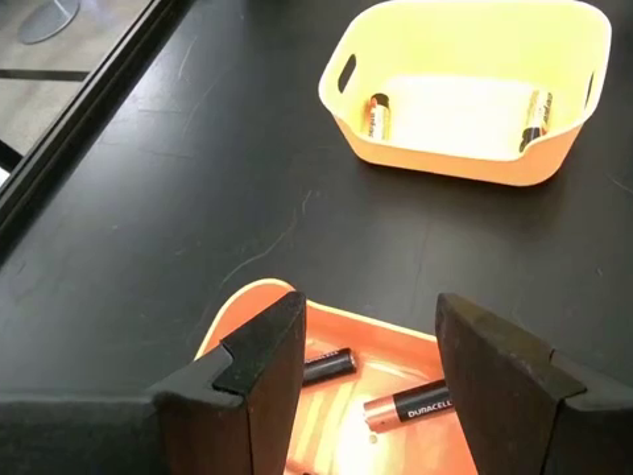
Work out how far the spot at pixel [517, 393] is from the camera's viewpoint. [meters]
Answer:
Maybe 0.065 m.
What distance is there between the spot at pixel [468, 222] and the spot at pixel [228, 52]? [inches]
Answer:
Best guess: 11.7 in.
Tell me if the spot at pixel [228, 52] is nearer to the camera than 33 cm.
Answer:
no
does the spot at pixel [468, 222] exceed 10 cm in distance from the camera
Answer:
yes
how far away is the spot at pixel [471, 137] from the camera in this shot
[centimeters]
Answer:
Roughly 27.2 cm.
